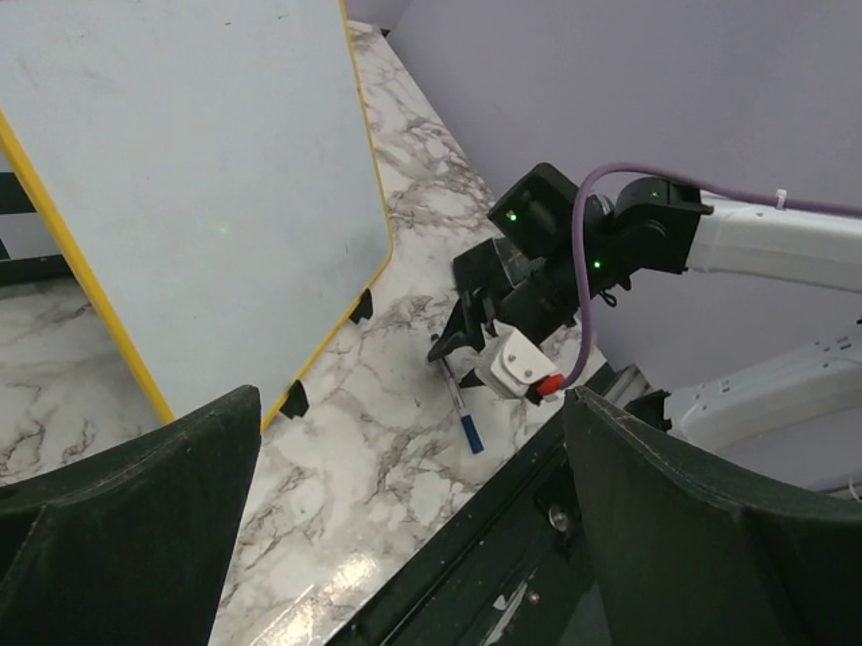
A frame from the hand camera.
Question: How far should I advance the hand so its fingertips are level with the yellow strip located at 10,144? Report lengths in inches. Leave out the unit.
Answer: 4.6

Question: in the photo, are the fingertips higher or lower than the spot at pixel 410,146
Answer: lower

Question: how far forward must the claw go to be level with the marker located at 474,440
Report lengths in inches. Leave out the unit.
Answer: 7.5

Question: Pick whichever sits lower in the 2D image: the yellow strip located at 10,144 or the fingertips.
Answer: the fingertips

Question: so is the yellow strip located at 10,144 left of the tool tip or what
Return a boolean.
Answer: true

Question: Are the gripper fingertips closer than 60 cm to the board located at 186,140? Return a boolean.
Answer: true

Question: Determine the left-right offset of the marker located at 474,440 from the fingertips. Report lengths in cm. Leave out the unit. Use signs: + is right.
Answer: 4.9

